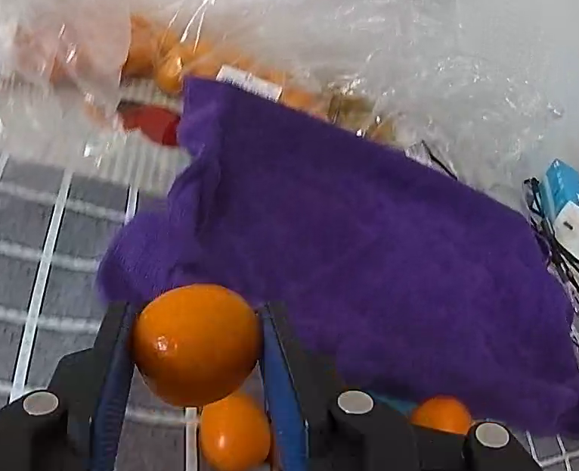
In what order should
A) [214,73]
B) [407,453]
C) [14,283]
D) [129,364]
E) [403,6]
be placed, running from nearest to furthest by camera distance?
[407,453] → [129,364] → [14,283] → [214,73] → [403,6]

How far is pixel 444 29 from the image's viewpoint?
1.467ft

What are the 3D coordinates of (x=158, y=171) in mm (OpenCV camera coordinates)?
(-91, -44, 314)

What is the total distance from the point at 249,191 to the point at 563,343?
0.292 metres

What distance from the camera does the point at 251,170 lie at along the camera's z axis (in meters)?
0.342

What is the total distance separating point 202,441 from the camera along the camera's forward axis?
19.3 cm

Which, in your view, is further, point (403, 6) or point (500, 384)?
point (403, 6)

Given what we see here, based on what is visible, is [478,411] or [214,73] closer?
[478,411]

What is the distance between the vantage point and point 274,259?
29.7 cm

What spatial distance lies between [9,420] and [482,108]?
0.509m

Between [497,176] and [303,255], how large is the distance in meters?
0.333

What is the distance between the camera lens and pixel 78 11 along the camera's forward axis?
11.73 inches

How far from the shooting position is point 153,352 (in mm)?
100

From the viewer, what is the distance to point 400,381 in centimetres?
25.7

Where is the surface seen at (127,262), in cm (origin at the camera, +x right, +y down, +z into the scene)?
(-7.8, 1.4, 21.5)

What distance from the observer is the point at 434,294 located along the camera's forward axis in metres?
0.345

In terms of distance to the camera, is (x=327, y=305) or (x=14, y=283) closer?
(x=14, y=283)

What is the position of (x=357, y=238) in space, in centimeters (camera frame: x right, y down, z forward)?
(5.1, 0.2, 34.9)

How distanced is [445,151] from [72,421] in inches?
17.09

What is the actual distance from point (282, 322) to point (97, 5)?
33.1 cm

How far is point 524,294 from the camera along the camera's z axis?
15.48 inches

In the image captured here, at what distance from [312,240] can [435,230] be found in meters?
0.144

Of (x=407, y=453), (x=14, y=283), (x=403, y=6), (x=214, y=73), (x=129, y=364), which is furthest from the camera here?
(x=403, y=6)
